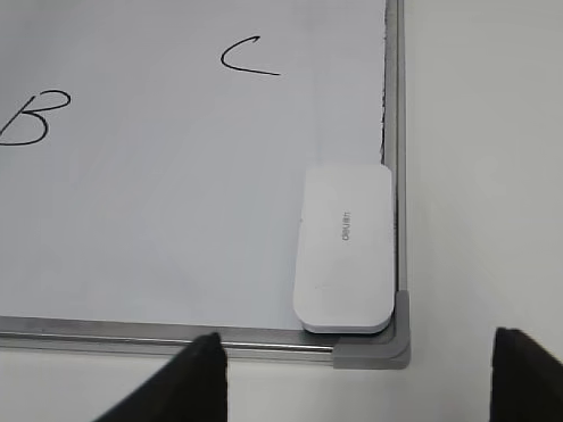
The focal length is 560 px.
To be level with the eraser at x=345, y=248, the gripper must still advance twenty-two centimetres.
